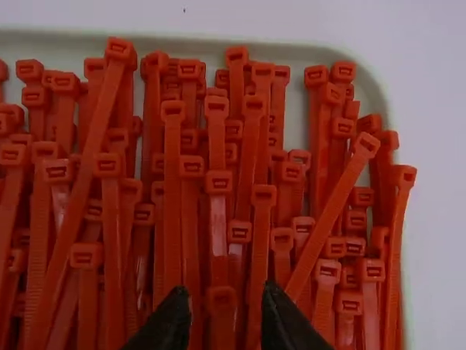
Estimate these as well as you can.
How far is the pale rectangular tray at pixel [311, 56] from the fingertips, broken down into sideways, up-down and forward-back (inches)?
1.5 right / 2.6 up / 3.0 forward
